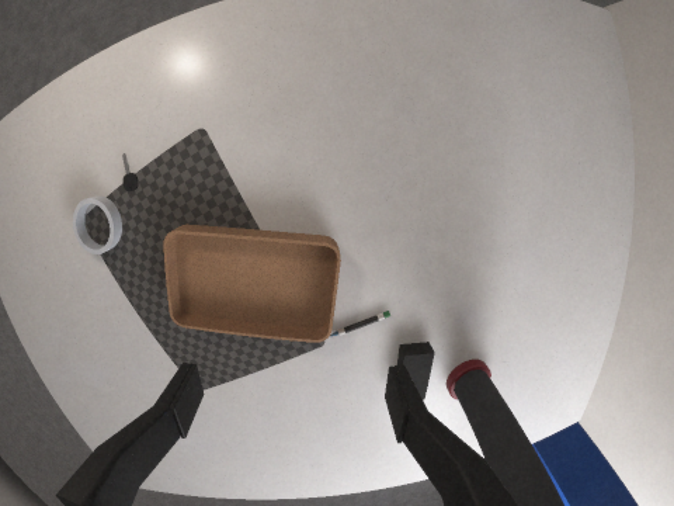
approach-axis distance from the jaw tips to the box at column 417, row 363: 0.293 m
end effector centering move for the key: left: 0.267 m and up: 0.090 m
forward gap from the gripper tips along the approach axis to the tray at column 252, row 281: 0.320 m
